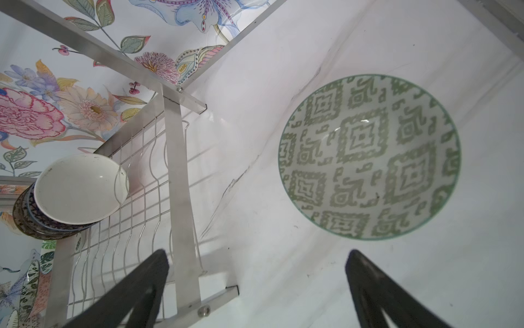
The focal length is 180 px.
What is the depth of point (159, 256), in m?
0.09
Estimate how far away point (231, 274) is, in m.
0.23
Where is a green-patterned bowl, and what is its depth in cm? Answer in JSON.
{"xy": [370, 147], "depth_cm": 18.2}
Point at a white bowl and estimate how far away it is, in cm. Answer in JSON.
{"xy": [80, 192], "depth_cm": 30.7}
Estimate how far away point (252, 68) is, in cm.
28.6
